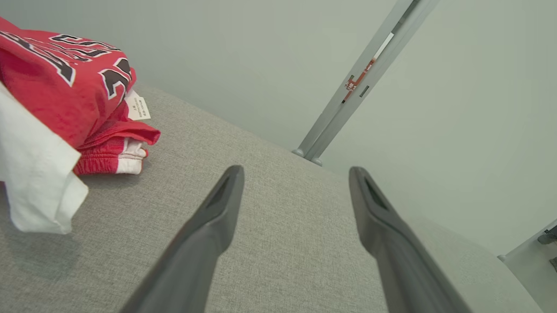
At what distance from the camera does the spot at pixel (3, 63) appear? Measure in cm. Depth: 16.3cm.
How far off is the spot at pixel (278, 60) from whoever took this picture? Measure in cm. 66.7cm, roughly.
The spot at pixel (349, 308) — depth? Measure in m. About 0.254m.
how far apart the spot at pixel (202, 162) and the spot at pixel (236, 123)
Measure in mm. 458mm or so.
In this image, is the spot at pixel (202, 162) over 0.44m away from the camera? no
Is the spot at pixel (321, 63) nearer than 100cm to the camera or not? yes
